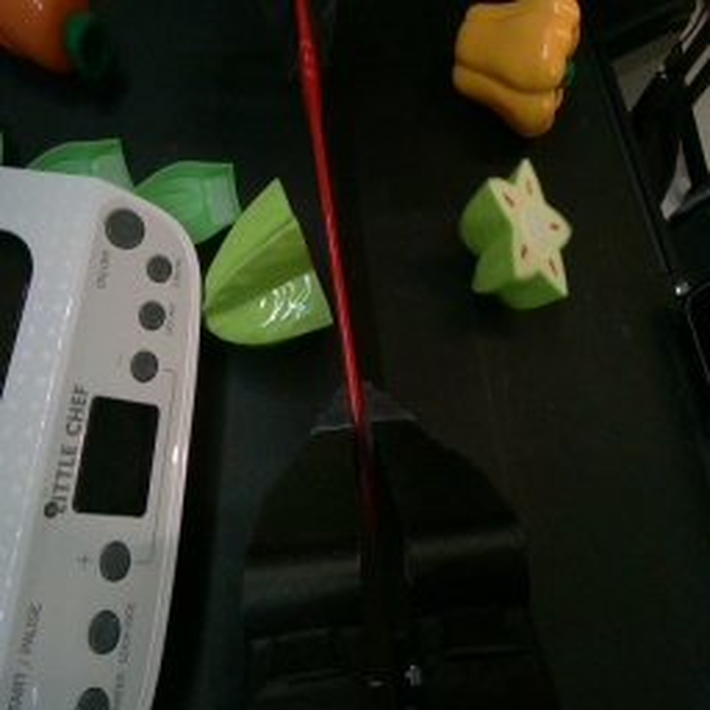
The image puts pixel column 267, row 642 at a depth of 0.074 m.
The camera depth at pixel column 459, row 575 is 0.074 m.
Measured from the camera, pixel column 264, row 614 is 0.074 m away.
